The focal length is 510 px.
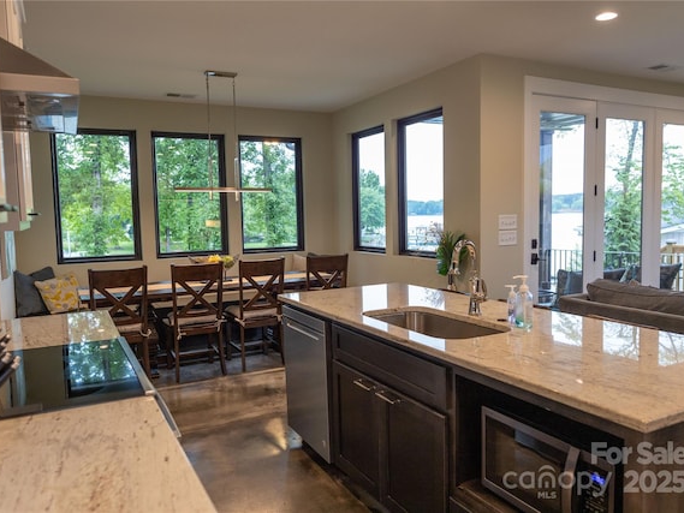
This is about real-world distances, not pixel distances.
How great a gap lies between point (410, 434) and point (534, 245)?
10.8 feet

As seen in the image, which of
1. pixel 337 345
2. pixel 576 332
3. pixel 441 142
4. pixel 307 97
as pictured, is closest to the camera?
pixel 576 332

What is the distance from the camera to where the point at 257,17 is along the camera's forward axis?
3.39 metres

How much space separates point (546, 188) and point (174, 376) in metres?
3.83

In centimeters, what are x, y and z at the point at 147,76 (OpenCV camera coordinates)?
(-183, -169, 475)

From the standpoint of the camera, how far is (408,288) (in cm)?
326

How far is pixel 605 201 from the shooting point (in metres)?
5.23

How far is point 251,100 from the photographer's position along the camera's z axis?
19.4 ft

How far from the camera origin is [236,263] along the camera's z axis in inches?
241

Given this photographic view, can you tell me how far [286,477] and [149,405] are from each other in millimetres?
1576

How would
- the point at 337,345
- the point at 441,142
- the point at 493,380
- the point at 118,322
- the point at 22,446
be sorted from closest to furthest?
the point at 22,446
the point at 493,380
the point at 337,345
the point at 118,322
the point at 441,142

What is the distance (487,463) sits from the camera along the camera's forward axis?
5.61 ft

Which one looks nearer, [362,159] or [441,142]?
[441,142]

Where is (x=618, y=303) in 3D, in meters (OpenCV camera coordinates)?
(1.59, 0.27, 2.98)

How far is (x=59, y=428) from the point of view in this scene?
127 cm

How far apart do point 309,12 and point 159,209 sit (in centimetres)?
339

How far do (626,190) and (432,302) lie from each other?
3791mm

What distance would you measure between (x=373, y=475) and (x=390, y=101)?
167 inches

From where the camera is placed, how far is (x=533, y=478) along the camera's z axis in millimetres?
1538

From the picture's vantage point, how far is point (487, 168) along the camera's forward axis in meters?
4.44

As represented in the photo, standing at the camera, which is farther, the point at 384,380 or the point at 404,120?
the point at 404,120

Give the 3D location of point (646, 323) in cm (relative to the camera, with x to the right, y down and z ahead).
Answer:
(158, 35, 270)

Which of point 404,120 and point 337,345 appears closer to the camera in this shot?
point 337,345
